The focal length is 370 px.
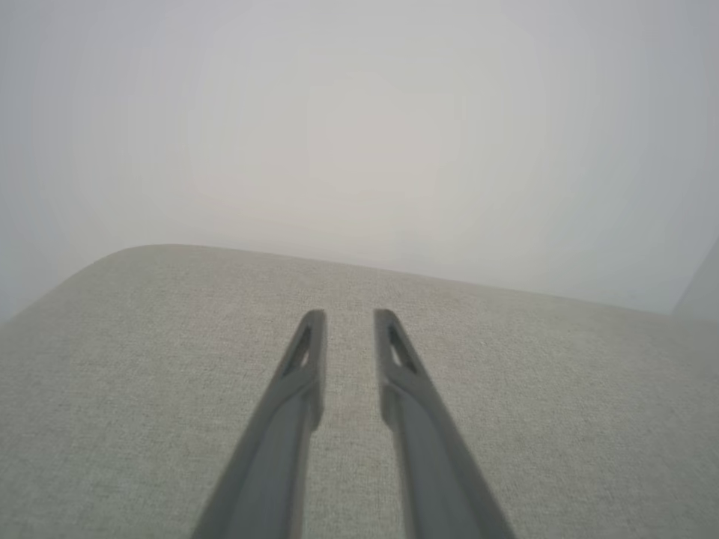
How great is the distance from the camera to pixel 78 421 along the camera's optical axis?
0.775ft

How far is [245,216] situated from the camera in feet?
2.076

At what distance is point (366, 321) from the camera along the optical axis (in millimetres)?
369

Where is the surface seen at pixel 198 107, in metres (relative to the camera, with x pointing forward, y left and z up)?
(0.544, 0.245, 0.247)

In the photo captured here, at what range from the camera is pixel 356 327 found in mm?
358

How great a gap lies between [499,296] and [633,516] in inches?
9.64

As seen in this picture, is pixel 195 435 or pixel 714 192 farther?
pixel 714 192

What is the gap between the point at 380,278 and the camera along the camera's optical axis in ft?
1.482

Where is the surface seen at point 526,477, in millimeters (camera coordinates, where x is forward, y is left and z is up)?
(245, -111, -139)

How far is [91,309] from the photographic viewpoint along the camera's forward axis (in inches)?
13.69

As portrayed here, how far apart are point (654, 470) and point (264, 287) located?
14.65 inches

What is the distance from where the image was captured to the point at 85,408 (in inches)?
9.67

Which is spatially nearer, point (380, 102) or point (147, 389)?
point (147, 389)

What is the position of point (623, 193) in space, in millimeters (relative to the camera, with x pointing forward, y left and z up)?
(641, -469, 135)

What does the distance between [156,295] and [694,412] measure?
513 millimetres

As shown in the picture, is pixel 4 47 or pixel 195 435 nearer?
pixel 195 435

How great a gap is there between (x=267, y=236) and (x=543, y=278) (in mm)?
533

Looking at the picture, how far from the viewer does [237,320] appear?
0.351 m

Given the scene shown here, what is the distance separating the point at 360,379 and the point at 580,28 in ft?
1.909

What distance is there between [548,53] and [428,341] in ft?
1.565

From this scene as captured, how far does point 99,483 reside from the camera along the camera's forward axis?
0.672 ft
